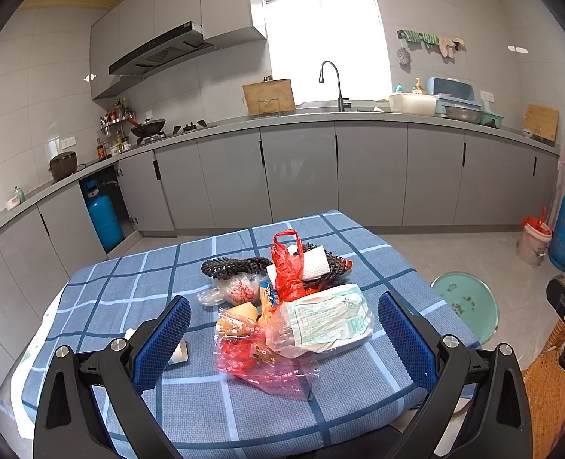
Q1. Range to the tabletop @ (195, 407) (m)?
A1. That's 0.220 metres.

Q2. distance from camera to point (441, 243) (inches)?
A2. Close to 48.8 inches.

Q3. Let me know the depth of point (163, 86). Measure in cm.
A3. Around 165.6 centimetres.

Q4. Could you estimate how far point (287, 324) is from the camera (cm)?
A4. It's 27.3 centimetres away.

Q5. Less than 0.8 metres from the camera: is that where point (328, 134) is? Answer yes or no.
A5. No.

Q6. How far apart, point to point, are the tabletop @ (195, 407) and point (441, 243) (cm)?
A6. Around 154.1 centimetres, point to point.

